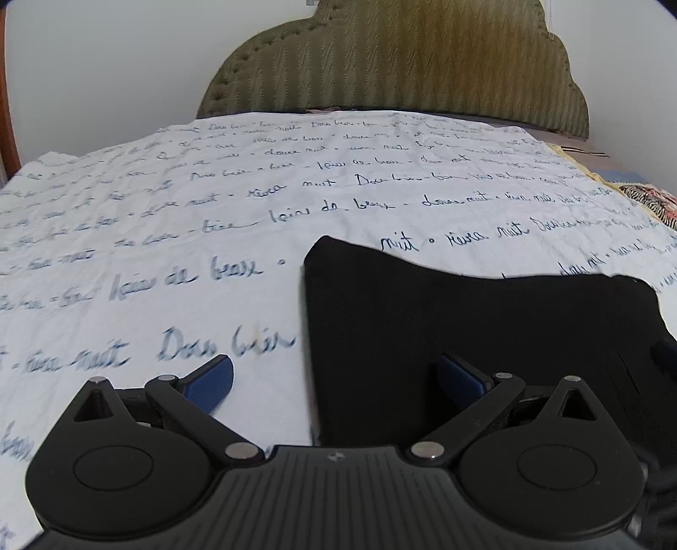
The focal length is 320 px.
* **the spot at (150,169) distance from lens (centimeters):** 38.2
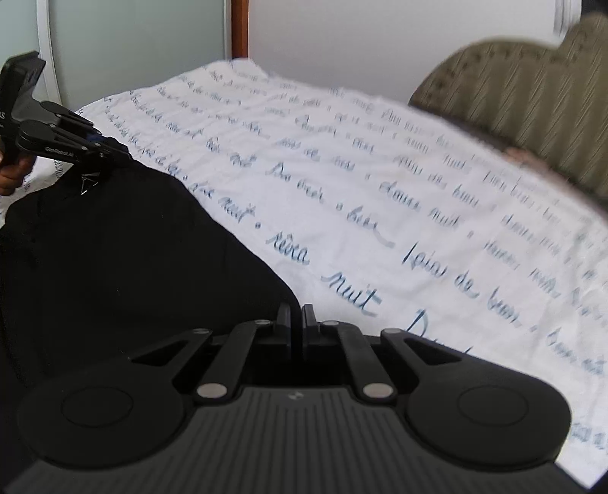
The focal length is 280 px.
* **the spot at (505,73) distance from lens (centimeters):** 47.8
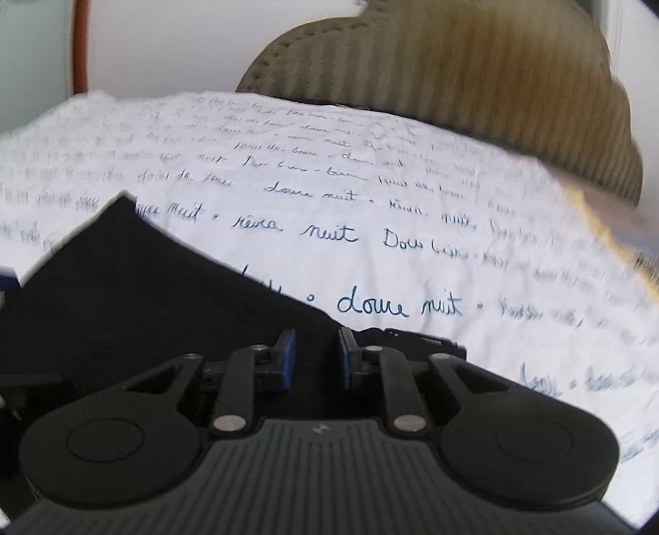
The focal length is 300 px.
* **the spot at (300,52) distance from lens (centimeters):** 84.3
